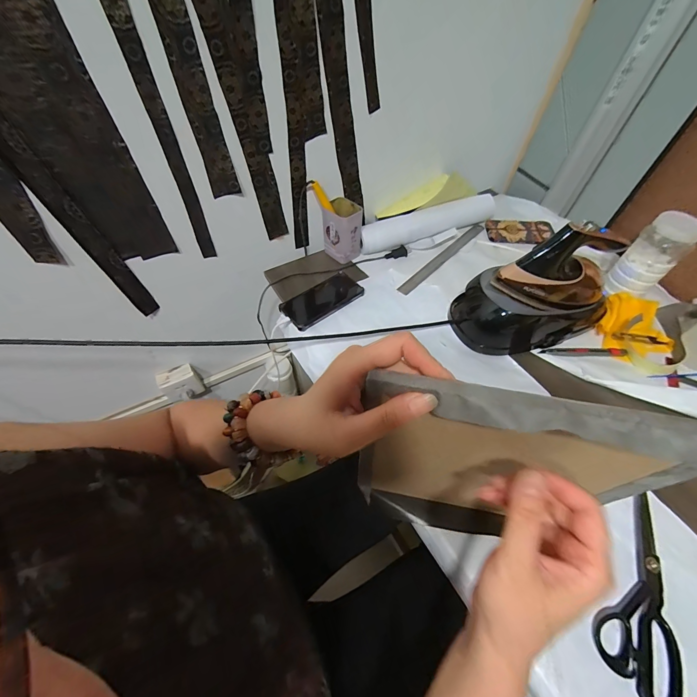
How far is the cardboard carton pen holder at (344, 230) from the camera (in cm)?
72.7
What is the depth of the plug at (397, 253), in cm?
76.5
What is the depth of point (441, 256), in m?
0.77
